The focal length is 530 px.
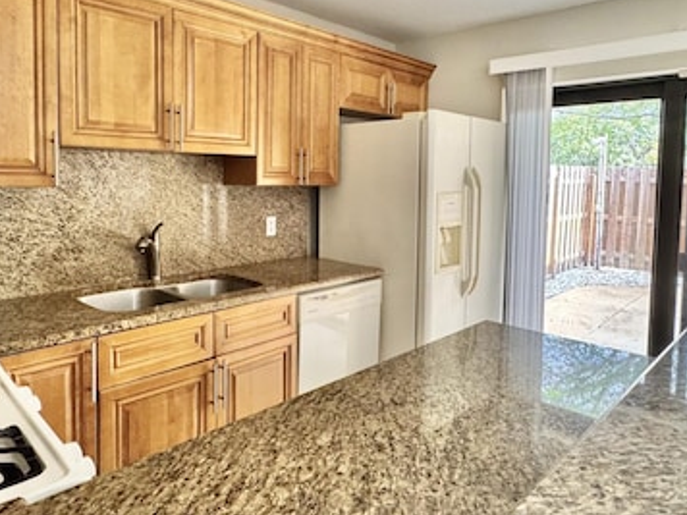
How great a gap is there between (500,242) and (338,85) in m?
1.44

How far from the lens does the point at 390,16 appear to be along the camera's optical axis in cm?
318

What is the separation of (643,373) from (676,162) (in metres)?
2.04

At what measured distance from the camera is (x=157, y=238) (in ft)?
8.49

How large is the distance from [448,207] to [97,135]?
1.83 meters

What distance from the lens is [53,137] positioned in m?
1.90

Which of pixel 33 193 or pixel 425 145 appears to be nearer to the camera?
pixel 33 193

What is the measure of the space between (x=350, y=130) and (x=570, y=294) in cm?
174

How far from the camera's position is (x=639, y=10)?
2.78 m

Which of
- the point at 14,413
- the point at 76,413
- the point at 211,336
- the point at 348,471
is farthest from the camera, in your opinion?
the point at 211,336

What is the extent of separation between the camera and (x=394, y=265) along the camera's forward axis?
2972 millimetres

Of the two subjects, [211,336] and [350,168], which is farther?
[350,168]

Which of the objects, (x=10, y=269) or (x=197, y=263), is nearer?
(x=10, y=269)

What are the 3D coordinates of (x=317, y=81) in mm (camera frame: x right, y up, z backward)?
(-154, 1000, -2874)

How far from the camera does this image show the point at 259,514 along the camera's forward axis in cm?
76

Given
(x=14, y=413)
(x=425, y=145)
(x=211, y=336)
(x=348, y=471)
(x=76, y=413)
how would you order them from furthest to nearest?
(x=425, y=145), (x=211, y=336), (x=76, y=413), (x=14, y=413), (x=348, y=471)

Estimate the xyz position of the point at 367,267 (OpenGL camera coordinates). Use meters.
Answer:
(0.13, -0.04, -3.07)

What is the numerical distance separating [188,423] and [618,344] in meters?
2.48

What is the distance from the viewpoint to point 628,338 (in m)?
3.20

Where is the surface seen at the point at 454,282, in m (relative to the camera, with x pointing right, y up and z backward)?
(0.62, -0.13, -3.06)

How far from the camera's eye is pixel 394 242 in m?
2.96

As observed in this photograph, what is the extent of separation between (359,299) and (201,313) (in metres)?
1.00

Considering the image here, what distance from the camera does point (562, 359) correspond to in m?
1.47
